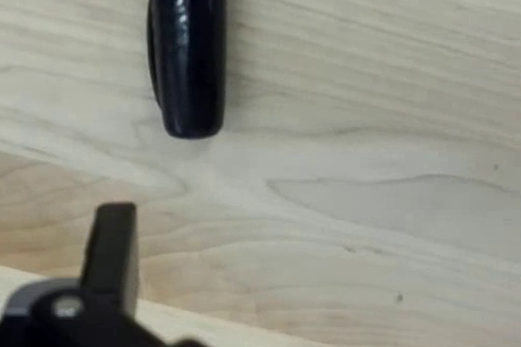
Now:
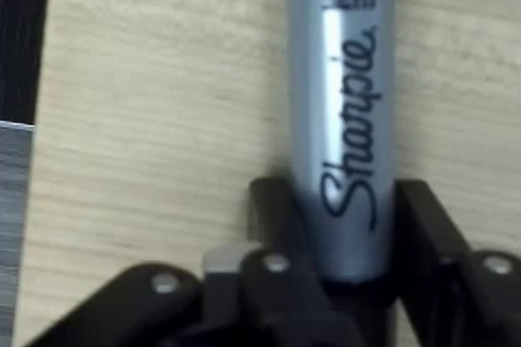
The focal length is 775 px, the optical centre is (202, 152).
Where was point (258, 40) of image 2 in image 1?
out of view
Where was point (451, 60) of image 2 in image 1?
out of view
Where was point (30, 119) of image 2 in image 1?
hidden
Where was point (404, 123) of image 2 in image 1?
out of view
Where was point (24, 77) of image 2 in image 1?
out of view
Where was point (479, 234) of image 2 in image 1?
out of view
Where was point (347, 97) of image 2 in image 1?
out of view
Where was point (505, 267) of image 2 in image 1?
on the gripper
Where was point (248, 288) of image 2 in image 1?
on the gripper
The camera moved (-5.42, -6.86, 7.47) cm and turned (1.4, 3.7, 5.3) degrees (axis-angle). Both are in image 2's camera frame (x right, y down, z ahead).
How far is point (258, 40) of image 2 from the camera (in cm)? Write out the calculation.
Same point in image 1: out of view, so can't triangulate
Depth by eye ≈ 16.4 cm
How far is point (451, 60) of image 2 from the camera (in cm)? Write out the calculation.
Same point in image 1: out of view, so can't triangulate
Depth by eye ≈ 16.6 cm
